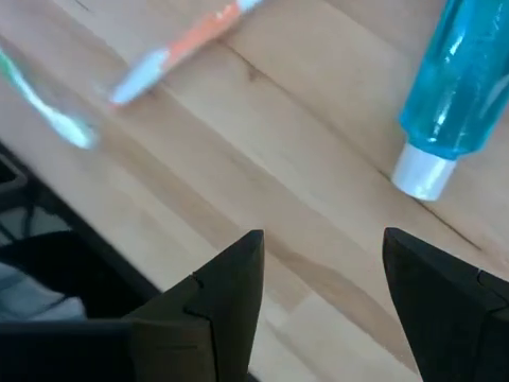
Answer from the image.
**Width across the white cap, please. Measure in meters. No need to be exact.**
0.02 metres.

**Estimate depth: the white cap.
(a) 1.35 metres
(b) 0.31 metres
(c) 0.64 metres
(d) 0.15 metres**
d

